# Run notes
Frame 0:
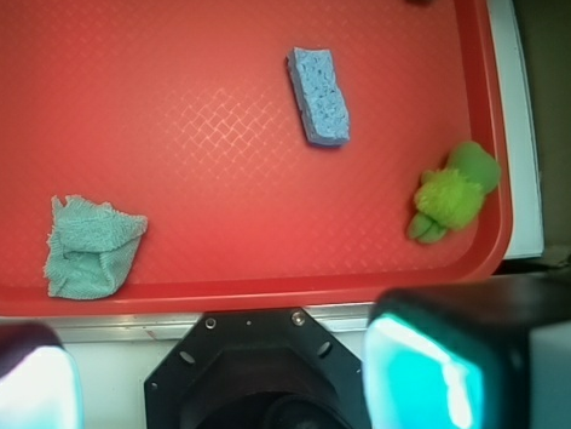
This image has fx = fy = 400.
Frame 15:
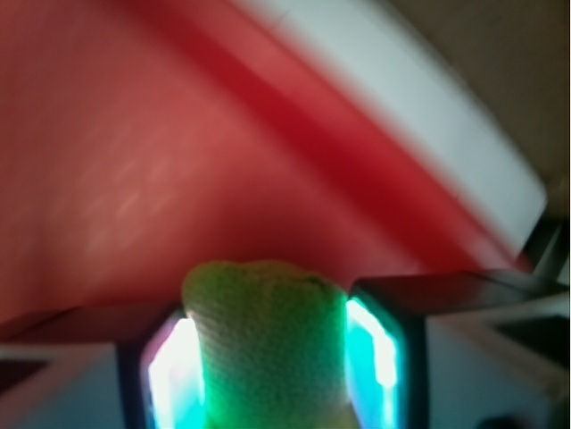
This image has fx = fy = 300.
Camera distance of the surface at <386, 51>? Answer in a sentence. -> The distance between the camera and the surface at <386, 51> comes out to 0.088 metres.
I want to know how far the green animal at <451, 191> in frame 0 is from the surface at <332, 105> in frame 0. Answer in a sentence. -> The surface at <332, 105> in frame 0 lies at a distance from the green animal at <451, 191> in frame 0 of about 0.100 metres.
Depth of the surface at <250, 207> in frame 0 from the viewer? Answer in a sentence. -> The surface at <250, 207> in frame 0 sits 0.287 metres from the camera.
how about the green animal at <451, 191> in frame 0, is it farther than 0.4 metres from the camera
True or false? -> False
